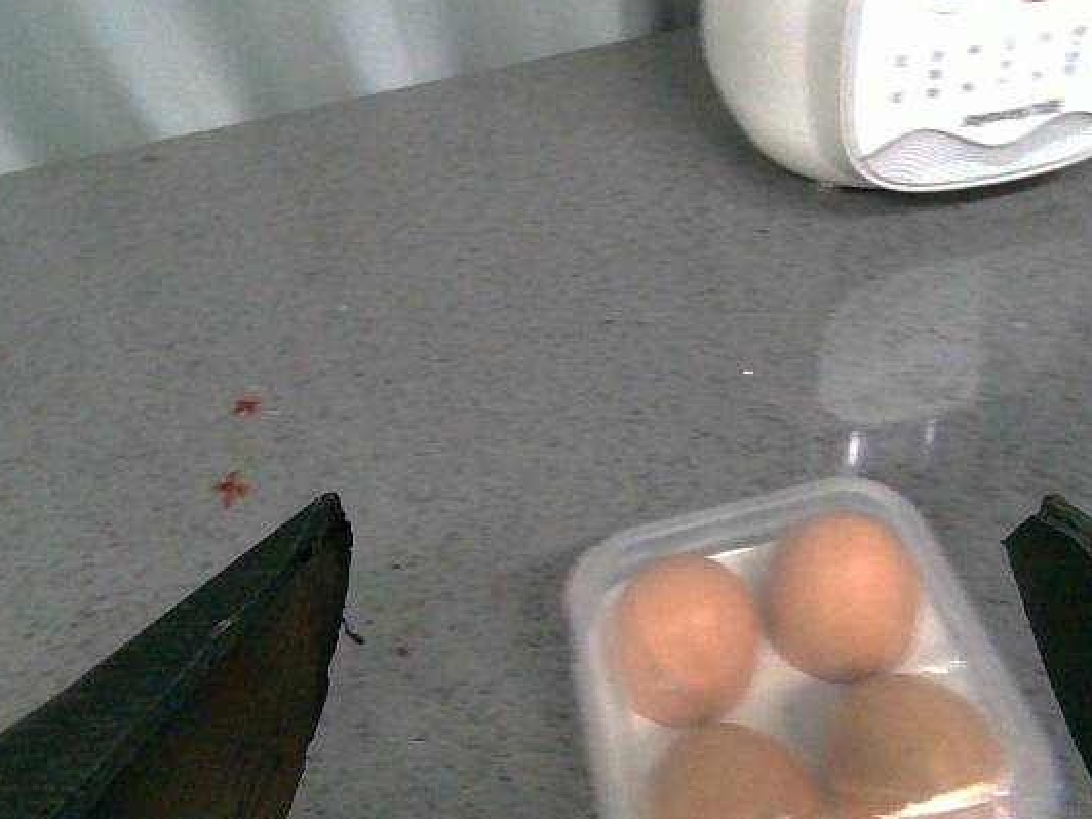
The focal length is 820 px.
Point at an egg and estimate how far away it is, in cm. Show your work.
Location: (840, 577)
Endpoints: (843, 512), (843, 682)
Apparent size = 682 - 512 = 170 px
Physical size ~ 4.2 cm
Distance from the camera = focal length * physical size / apparent size = 820 * 4.2 / 170 = 20.3 cm
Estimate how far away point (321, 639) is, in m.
0.09
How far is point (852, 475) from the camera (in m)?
0.29
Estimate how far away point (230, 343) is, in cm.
39.0
